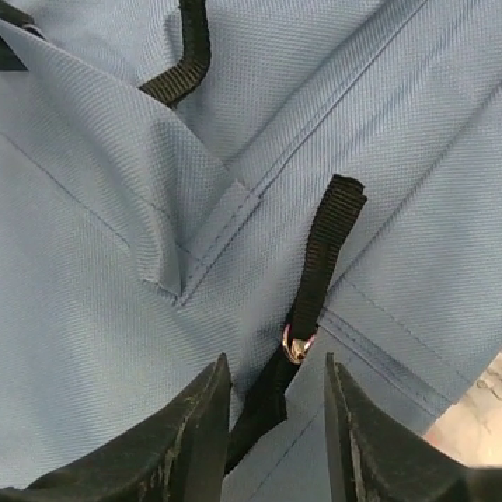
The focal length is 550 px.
Which way, and how far, should the hand shift sideways to be centered on the black pull strap at <264, 411> (millimetres)? Roughly is fine.
Left 4 mm
Give the along-axis distance from the fingertip plane to the bag at <65, 237>.
A: 64 mm B: 16 mm C: 8 mm D: 32 mm
A
With respect to the gripper, is the bag at <65, 237> located on the left or on the right?
A: right B: left
B
Could you estimate how far the black pull strap at <264, 411> is from the camera?
A: 85 mm B: 46 mm C: 157 mm D: 291 mm
C
